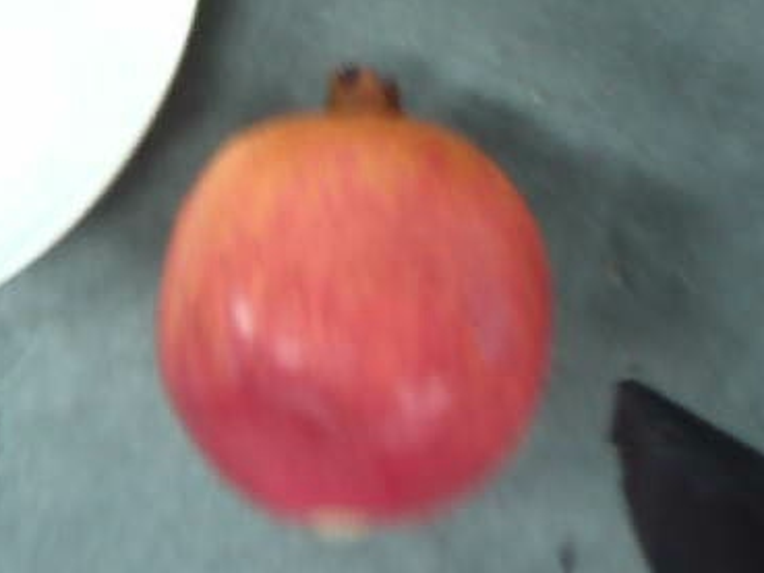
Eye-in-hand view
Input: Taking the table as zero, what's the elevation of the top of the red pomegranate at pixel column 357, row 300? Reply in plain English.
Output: It reaches 0.072 m.
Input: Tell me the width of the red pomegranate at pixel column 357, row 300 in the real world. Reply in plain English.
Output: Approximately 0.075 m.
